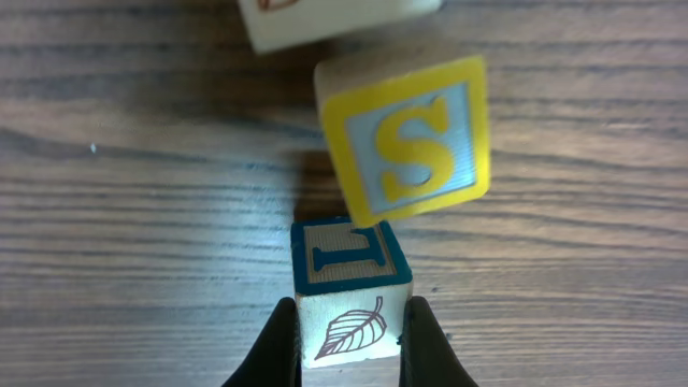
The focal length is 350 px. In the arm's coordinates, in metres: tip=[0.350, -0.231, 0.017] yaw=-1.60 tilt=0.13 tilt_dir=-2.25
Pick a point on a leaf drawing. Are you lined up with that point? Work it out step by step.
Leaf drawing: pixel (357, 328)
Where the gripper would land: (341, 317)
Gap right in the image: about 0.003 m
Gap up in the image: about 0.005 m (measured in the arm's xy plane; from this camera angle, the point appears below the landing spot)
Image right, in the arm's axes = (cos(yaw), sin(yaw)) = (cos(-1.60), sin(-1.60)) = (-0.029, -1.000)
Image up, in the arm's axes = (-sin(yaw), cos(yaw)) = (1.000, -0.029)
Move = gap right * image right + gap up * image up = 0.003 * (-0.029, -1.000) + 0.005 * (1.000, -0.029) = (0.005, -0.003) m
Target = tip + move = (0.350, -0.231) + (0.005, -0.003) = (0.355, -0.234) m
Distance to move = sqrt(0.005^2 + (-0.003)^2) = 0.006 m
Lined up (within 0.02 m)? 0.006 < 0.02, so yes
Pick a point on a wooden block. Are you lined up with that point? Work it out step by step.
Wooden block: pixel (352, 272)
Where the gripper would land: (341, 317)
Gap right in the image: about 0.001 m
Gap up in the image: about 0.018 m
Image right, in the arm's axes = (cos(yaw), sin(yaw)) = (cos(-1.60), sin(-1.60)) = (-0.029, -1.000)
Image up, in the arm's axes = (-sin(yaw), cos(yaw)) = (1.000, -0.029)
Move = gap right * image right + gap up * image up = 0.001 * (-0.029, -1.000) + 0.018 * (1.000, -0.029) = (0.018, -0.002) m
Target = tip + move = (0.350, -0.231) + (0.018, -0.002) = (0.368, -0.233) m
Distance to move = sqrt(0.018^2 + (-0.002)^2) = 0.018 m
Lined up (within 0.02 m)? 0.018 < 0.02, so yes
